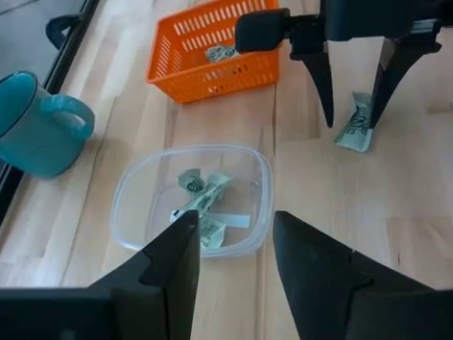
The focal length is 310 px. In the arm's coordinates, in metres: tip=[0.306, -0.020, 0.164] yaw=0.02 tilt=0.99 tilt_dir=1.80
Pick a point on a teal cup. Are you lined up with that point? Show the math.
Teal cup: pixel (30, 125)
Going straight down, the gripper lands at: (290, 311)
Offset right in the image ≈ -0.248 m
Offset up in the image ≈ 0.194 m
Image right, in the arm's axes = (cos(yaw), sin(yaw)) = (cos(0.02), sin(0.02)) = (1.000, 0.020)
Image up, in the arm's axes = (-sin(yaw), cos(yaw)) = (-0.020, 1.000)
Move = offset right × image right + offset up × image up = -0.248 × (1.000, 0.020) + 0.194 × (-0.020, 1.000) = (-0.252, 0.189) m
Target = tip + move = (0.306, -0.020) + (-0.252, 0.189) = (0.054, 0.169) m
Distance to move = √((-0.252)² + 0.189²) = 0.315 m
Lined up (within 0.02 m)? 0.315 ≥ 0.02, so no
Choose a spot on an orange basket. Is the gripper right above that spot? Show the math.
Orange basket: pixel (192, 79)
Going straight down, the gripper lands at: (290, 311)
Offset right in the image ≈ -0.064 m
Offset up in the image ≈ 0.225 m
Image right, in the arm's axes = (cos(yaw), sin(yaw)) = (cos(0.02), sin(0.02)) = (1.000, 0.020)
Image up, in the arm's axes = (-sin(yaw), cos(yaw)) = (-0.020, 1.000)
Move = offset right × image right + offset up × image up = -0.064 × (1.000, 0.020) + 0.225 × (-0.020, 1.000) = (-0.069, 0.224) m
Target = tip + move = (0.306, -0.020) + (-0.069, 0.224) = (0.237, 0.204) m
Distance to move = √((-0.069)² + 0.224²) = 0.234 m
Lined up (within 0.02 m)? 0.234 ≥ 0.02, so no
